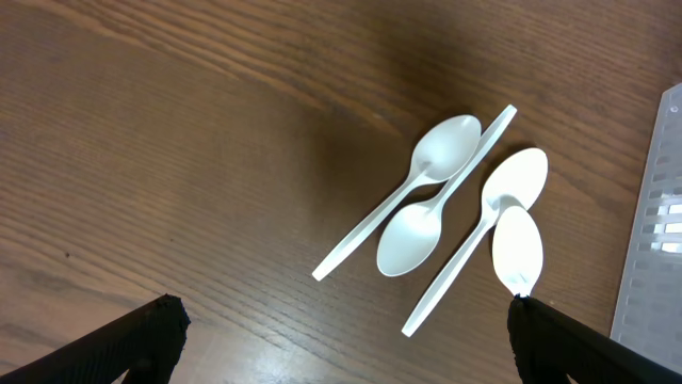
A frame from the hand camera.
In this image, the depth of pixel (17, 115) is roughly 10.7 in.
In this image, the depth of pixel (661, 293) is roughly 8.9 in.
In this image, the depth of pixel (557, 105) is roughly 10.9 in.
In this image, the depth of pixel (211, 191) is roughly 10.4 in.
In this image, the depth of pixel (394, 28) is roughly 11.2 in.
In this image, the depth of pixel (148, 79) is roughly 10.9 in.
